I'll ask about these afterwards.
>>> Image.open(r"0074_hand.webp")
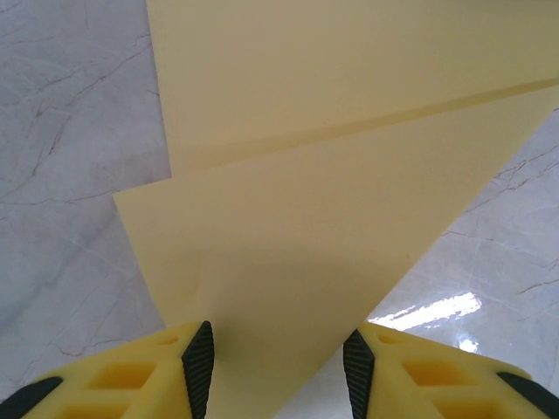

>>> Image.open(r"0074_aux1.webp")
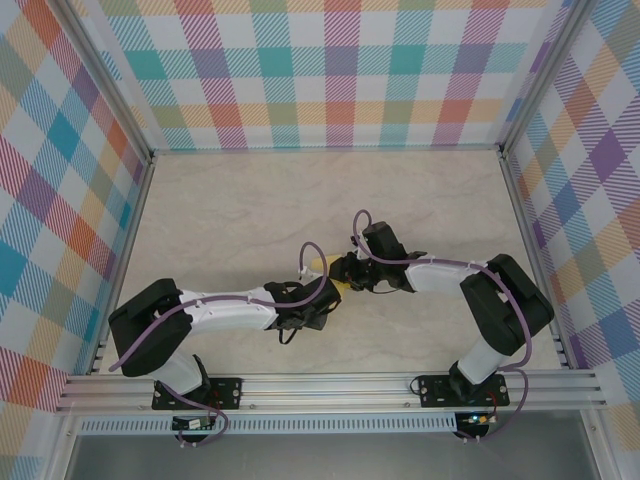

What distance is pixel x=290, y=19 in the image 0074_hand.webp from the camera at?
Approximately 4.2 inches

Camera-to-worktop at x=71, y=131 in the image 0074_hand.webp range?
Approximately 4.2 inches

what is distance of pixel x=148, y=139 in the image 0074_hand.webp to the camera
Approximately 4.3 inches

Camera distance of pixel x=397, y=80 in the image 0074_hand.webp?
Approximately 4.3 inches

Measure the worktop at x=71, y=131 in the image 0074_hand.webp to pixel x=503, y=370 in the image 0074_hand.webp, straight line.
Approximately 5.0 inches

